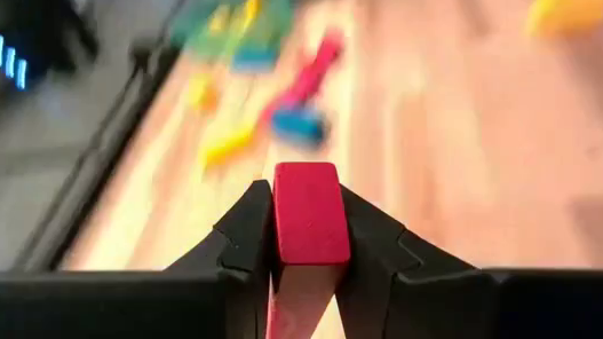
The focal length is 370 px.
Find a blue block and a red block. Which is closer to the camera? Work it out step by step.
Blue block: pixel (299, 123), depth ≈ 41.3 cm
Red block: pixel (314, 249), depth ≈ 7.4 cm
Comparison: 7.4 < 41.3
Closer: red block
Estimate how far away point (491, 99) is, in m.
0.375
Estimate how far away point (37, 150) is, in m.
2.421
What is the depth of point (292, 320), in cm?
9.8
